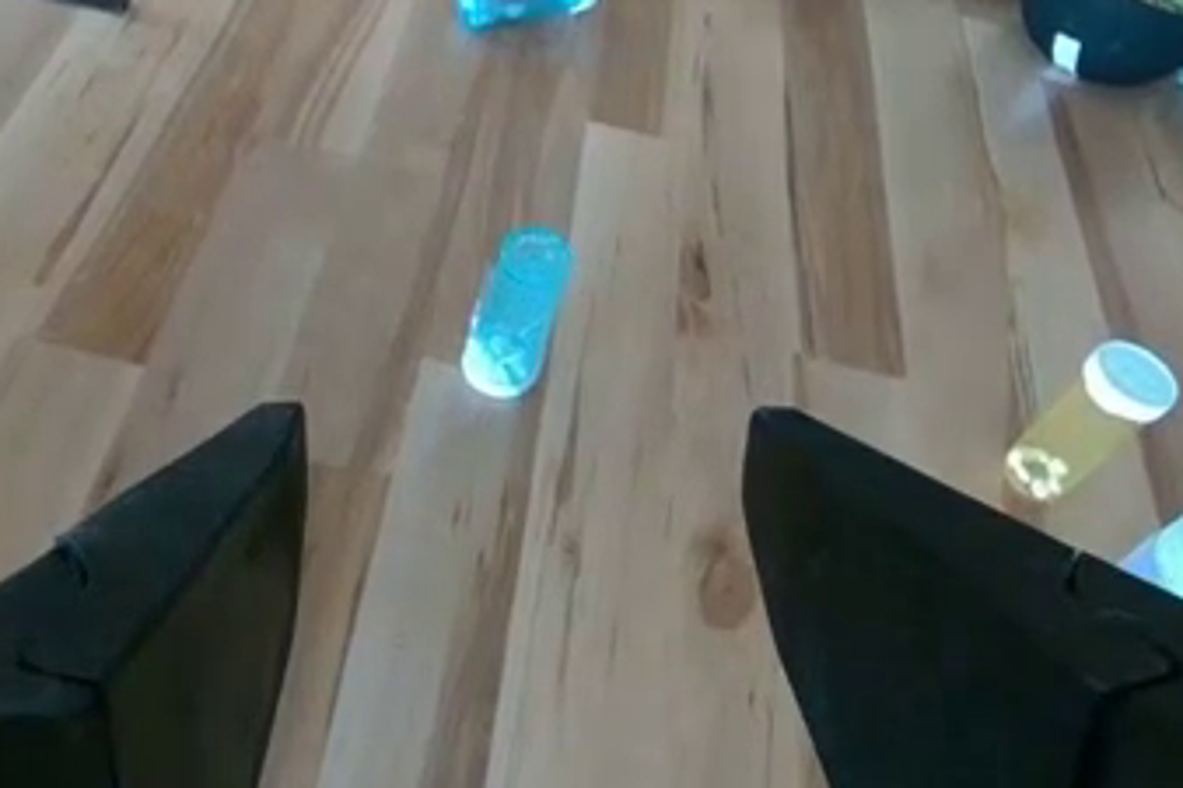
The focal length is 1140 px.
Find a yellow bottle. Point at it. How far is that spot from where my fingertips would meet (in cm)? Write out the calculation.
Where the fingertips would meet: at (550, 464), depth ~ 11.0 cm
Yellow bottle: at (1125, 394), depth ~ 34.9 cm
Ahead = object depth - fingertip depth = 34.9 - 11.0 = 23.9 cm
Right of the fingertips ~ 20.1 cm
Down from the fingertips ~ 2.1 cm
Straight-line distance = sqrt(ahead**2 + right**2 + down**2) = sqrt(23.9**2 + 20.1**2 + 2.1**2) = 31.3 cm
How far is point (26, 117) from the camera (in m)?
0.44
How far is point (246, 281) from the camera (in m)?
0.40
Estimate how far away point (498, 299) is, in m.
0.36
